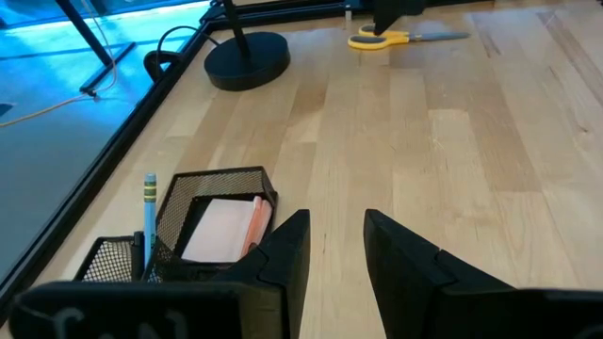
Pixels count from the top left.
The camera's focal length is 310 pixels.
Question: How far is the organizer at 184,231 displaced vertically from the end effector's aim, in the end effector frame?
a. up by 12.1 centimetres
b. down by 12.1 centimetres
Answer: b

Question: I need the approach-axis distance from the fingertips to the organizer at 184,231.
a. 19.9 centimetres
b. 40.7 centimetres
Answer: a

Question: Left/right offset of the organizer at 184,231 with respect to the end effector?
a. right by 14.5 centimetres
b. left by 14.5 centimetres
Answer: b

